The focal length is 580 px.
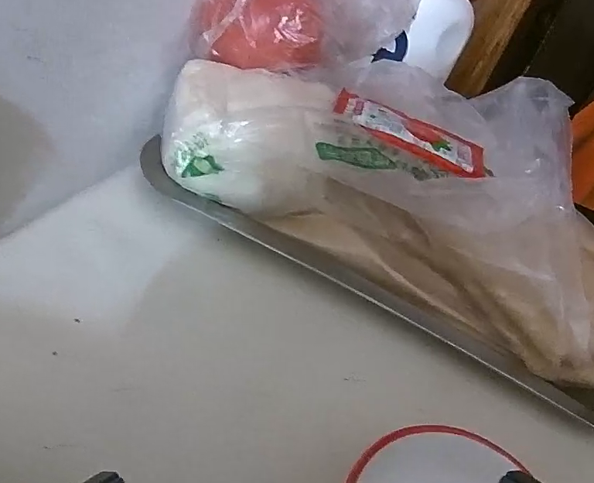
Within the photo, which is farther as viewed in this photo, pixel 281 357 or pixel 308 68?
pixel 308 68

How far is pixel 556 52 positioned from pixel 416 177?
455mm

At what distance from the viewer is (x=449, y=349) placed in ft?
0.907

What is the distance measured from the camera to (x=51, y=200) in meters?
0.260

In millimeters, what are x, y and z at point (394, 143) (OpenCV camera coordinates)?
(45, -47, 270)

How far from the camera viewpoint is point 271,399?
220mm

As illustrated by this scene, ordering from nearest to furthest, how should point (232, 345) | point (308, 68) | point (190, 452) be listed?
1. point (190, 452)
2. point (232, 345)
3. point (308, 68)

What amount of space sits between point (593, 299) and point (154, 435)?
0.219 m

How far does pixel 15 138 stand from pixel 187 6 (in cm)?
11.6

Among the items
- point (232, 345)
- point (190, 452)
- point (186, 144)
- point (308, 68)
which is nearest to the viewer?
point (190, 452)

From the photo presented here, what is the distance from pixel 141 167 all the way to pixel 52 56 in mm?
85

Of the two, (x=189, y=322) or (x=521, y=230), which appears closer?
(x=189, y=322)

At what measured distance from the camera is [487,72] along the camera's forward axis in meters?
0.418

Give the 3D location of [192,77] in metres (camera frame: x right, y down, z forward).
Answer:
(-0.051, -0.082, 0.275)

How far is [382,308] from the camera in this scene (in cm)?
28.3

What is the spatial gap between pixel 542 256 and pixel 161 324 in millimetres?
182

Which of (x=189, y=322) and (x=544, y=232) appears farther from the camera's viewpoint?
(x=544, y=232)

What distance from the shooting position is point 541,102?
12.10 inches

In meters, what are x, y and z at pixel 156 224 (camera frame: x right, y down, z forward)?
(-0.068, -0.010, 0.277)

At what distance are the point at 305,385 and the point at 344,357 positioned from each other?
2.7 centimetres

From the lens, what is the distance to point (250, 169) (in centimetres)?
25.6

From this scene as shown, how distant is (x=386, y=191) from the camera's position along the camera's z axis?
0.263m

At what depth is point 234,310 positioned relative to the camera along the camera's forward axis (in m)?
0.250
